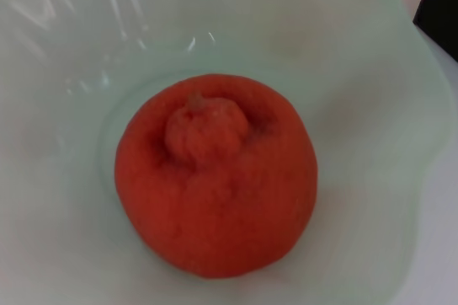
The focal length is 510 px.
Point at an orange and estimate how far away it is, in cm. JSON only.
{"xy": [217, 176], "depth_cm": 18.4}
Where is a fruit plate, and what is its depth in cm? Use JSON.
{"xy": [411, 100], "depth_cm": 21.3}
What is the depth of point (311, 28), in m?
0.259
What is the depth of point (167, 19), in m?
0.285
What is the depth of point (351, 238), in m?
0.204
